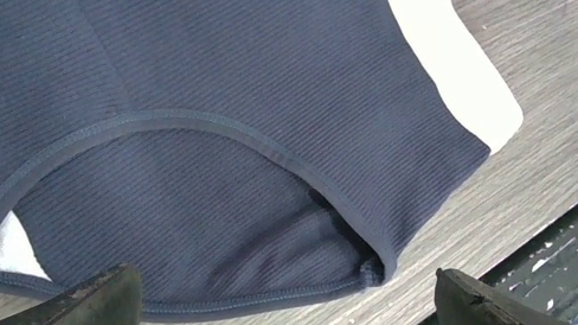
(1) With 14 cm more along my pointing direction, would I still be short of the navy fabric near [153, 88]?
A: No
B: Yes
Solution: A
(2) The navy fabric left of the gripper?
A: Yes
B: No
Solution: A
